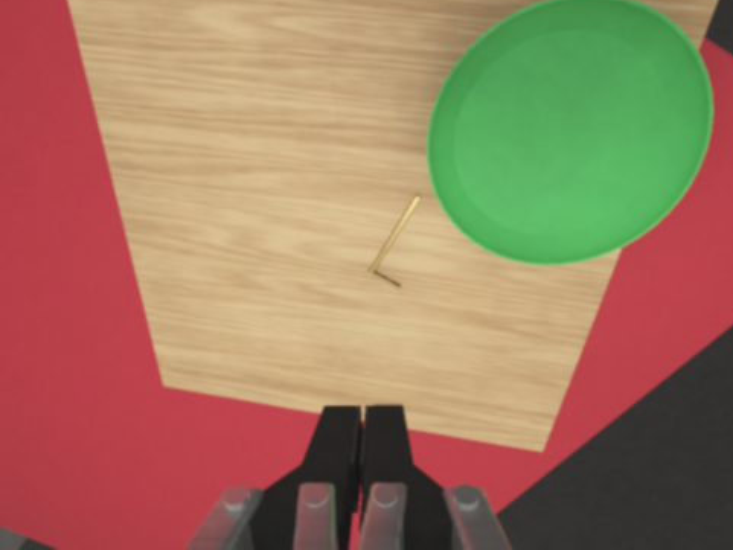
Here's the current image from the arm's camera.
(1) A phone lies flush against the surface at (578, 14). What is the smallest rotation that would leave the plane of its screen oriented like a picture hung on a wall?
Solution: 52°.
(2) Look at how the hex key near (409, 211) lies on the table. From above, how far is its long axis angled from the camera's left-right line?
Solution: 63°.
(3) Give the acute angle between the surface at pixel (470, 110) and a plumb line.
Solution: 89°.
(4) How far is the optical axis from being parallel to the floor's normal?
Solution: 33°.
